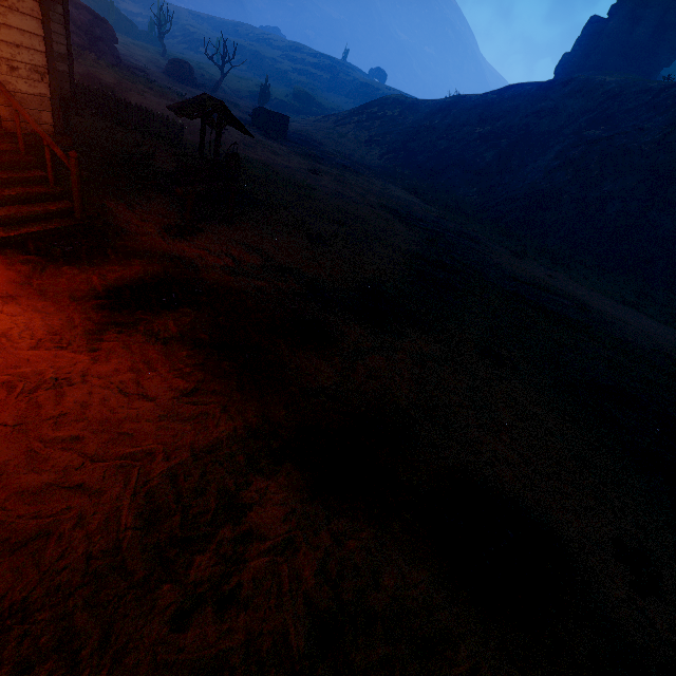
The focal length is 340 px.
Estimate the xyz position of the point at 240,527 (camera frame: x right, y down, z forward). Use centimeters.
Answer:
(-74, 143, 255)

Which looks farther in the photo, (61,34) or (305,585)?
(61,34)

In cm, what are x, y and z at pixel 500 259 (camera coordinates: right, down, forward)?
(700, -340, 1459)

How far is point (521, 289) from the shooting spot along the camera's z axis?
452 inches

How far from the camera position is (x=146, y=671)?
5.76 feet

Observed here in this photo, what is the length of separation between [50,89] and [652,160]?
99.1ft

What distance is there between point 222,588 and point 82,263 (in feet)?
15.9

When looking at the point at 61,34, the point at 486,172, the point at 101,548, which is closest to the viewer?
the point at 101,548

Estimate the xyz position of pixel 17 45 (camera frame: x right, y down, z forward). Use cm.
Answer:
(-502, -458, 530)

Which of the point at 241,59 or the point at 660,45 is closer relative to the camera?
the point at 660,45

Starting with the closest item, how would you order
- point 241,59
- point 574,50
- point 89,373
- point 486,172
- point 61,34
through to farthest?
point 89,373 < point 61,34 < point 486,172 < point 574,50 < point 241,59

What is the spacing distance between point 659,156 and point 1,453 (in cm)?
3199

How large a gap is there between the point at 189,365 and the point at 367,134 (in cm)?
4379

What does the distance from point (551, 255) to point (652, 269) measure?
4.98 metres

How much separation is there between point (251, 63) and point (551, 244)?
248 feet

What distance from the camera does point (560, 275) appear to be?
15.8 metres

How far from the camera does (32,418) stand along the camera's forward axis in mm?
2818

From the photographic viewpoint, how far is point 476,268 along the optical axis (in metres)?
12.0

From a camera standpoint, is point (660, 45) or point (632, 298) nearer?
point (632, 298)

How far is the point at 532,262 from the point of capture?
54.4 ft

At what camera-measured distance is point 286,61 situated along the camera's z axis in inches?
2830

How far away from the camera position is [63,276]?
178 inches

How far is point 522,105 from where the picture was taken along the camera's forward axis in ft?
116
